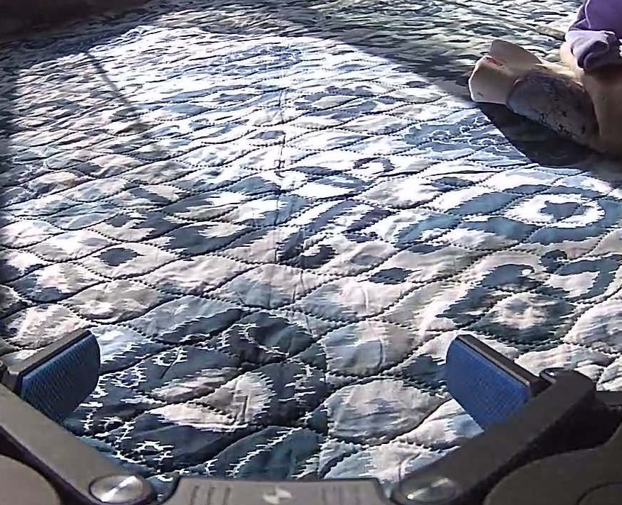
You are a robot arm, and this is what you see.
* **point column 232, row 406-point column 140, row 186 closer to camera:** Point column 232, row 406.
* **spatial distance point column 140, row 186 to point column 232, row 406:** 10.8 inches.
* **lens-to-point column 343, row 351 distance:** 12.6 inches.
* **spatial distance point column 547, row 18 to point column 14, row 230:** 38.7 inches.
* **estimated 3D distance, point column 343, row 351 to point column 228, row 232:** 6.1 inches.
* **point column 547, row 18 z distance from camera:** 35.4 inches.
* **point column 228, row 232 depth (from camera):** 16.6 inches.
